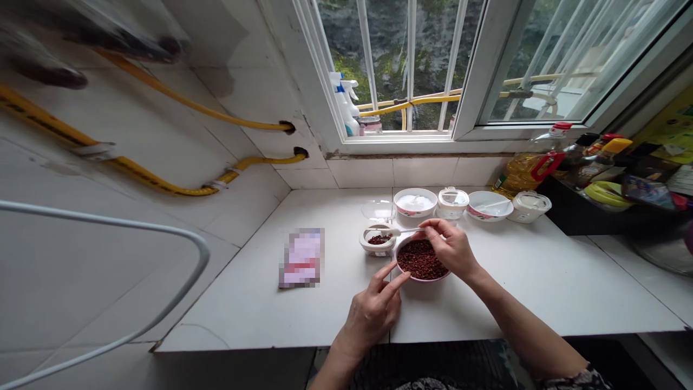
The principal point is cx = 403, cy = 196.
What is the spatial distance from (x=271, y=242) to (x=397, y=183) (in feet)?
1.346

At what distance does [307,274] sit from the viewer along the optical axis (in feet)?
1.120

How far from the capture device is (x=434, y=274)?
0.315m

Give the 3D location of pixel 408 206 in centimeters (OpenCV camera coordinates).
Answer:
(1.4, 3.6, 44.7)

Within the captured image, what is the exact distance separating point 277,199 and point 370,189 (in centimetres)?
29.6

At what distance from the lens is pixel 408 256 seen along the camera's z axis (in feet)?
1.189

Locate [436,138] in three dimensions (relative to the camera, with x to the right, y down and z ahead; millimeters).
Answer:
(101, -232, 519)

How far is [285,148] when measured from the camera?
1.538ft

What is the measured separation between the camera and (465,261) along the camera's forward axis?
25.0cm

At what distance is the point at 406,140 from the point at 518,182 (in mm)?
369

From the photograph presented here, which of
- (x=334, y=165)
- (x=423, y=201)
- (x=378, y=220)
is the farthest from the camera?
(x=334, y=165)

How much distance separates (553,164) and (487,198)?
188 millimetres

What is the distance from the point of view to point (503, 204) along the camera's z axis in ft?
1.584

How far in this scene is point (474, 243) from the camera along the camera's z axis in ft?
1.413

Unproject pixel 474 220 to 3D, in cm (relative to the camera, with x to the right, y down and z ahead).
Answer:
(19.9, 9.1, 47.4)

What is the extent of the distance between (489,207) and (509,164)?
6.94 inches

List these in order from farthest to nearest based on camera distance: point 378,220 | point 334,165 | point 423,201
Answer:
point 334,165, point 423,201, point 378,220

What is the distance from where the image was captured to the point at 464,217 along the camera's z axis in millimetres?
487

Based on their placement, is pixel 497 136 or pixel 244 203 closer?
pixel 244 203

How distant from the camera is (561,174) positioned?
466mm

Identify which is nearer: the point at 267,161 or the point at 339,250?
the point at 339,250

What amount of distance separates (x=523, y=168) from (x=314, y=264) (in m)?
0.589
